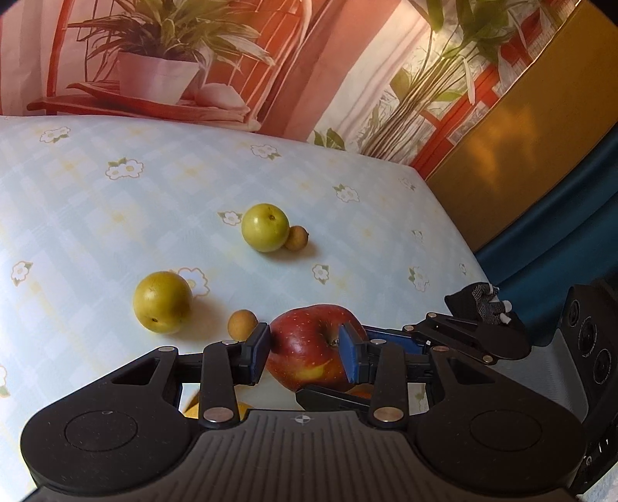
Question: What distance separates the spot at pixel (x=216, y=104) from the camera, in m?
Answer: 0.432

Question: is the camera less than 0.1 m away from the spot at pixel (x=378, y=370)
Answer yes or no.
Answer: yes

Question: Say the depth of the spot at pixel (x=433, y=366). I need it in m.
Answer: 0.085

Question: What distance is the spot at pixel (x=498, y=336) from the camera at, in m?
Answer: 0.173

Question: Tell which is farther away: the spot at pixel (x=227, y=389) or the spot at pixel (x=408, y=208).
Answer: spot at pixel (x=408, y=208)

